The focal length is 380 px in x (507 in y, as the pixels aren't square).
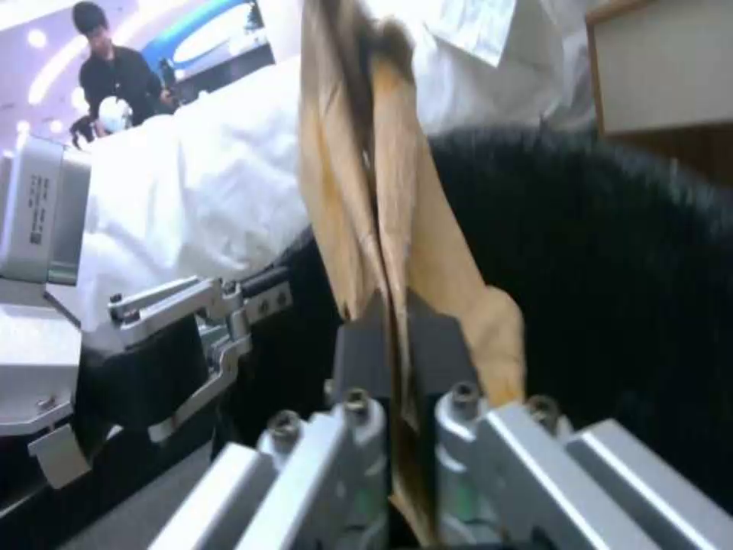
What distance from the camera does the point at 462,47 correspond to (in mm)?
560

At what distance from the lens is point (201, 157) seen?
508 mm

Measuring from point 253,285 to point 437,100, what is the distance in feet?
1.544

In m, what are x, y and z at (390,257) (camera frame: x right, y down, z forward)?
(0.008, -0.003, 0.124)

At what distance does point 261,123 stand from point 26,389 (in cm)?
43.7

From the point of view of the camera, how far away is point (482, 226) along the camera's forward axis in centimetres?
22.5

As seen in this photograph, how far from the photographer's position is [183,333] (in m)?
0.164

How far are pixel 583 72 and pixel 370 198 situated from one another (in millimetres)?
692

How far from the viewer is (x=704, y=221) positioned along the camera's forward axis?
15.3 centimetres

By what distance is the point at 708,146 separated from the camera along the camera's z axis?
804 mm

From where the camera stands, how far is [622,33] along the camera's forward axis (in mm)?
601

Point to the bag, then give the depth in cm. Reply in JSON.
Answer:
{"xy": [367, 190], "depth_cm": 13.8}

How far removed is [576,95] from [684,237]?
601mm

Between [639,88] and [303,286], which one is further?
[639,88]

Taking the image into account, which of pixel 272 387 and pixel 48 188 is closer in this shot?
pixel 48 188

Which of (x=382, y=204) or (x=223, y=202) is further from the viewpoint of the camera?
(x=223, y=202)

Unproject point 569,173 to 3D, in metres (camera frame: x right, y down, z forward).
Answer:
(0.105, -0.038, 0.194)

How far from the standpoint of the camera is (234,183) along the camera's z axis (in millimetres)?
517
